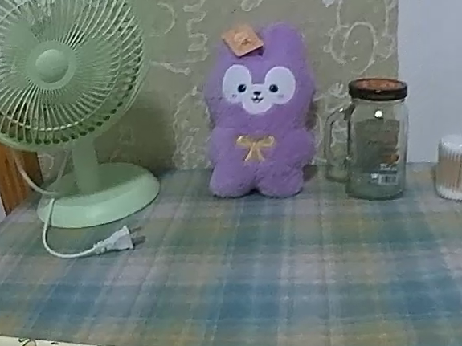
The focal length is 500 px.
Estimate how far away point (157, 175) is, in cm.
71.3
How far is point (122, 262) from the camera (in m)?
0.504
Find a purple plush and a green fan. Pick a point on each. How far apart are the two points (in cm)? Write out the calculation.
Purple plush: pixel (259, 94), depth ~ 59.1 cm
Green fan: pixel (49, 62), depth ~ 44.2 cm
Offset in the image plane ~ 20.7 cm
Depth offset = 59.1 - 44.2 = 14.9 cm
Distance = sqrt(offset in the image plane**2 + depth offset**2) = sqrt(20.7**2 + 14.9**2) = 25.5 cm
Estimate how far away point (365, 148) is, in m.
0.579
